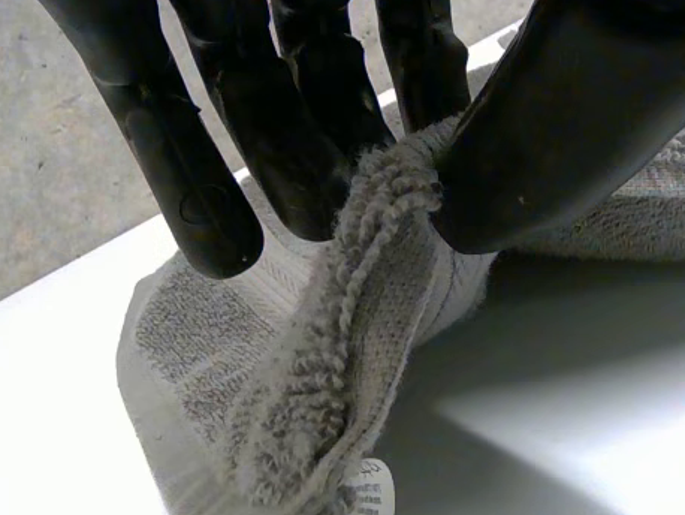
I'm trying to figure out if point (91, 345) or point (6, 199) is closer to the camera. Which?
Answer:
Point (91, 345)
Which is closer to the camera if you compare point (30, 348) and point (83, 412)?
Answer:
Point (83, 412)
Answer this for the image: point (56, 493) closer to the camera than point (36, 413)? Answer yes or no.
Answer:
Yes
Guess how far point (482, 509) is from the lens. Use centimetres.
Answer:
25.8 centimeters
In three-dimensional space, how far apart are point (30, 348) and point (482, 509), in centimetres?
Answer:
41.3 centimeters
Measure point (91, 345) to point (56, 493), straight line. Use centimetres.
Answer:
14.9 centimeters
